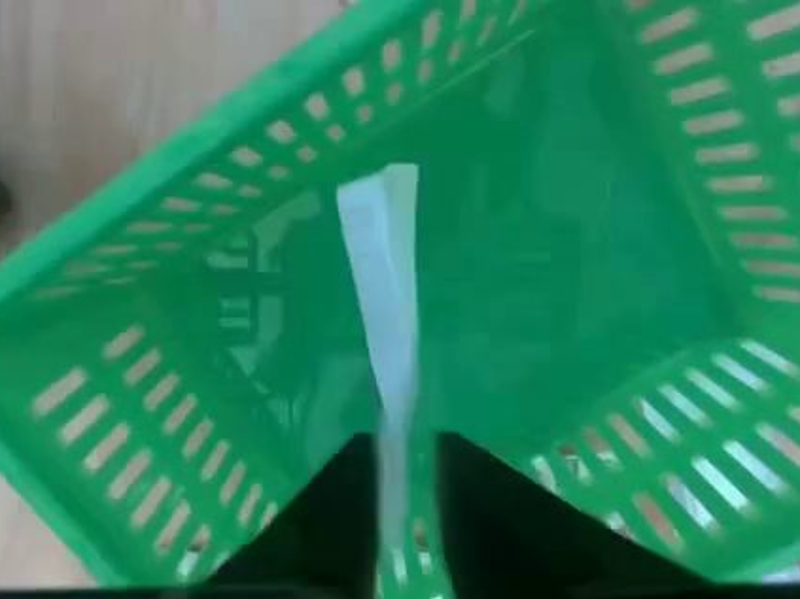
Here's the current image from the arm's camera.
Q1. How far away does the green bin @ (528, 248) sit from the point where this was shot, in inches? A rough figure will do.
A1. about 5in

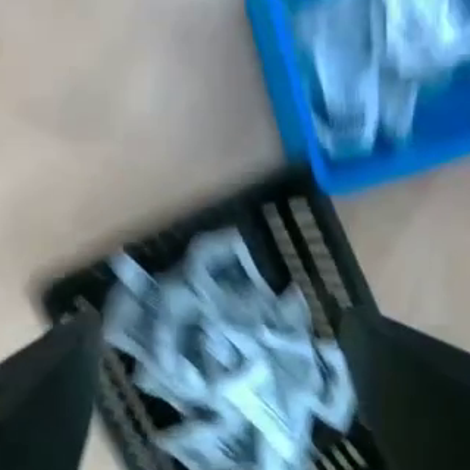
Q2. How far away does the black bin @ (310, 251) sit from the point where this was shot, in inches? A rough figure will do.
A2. about 8in

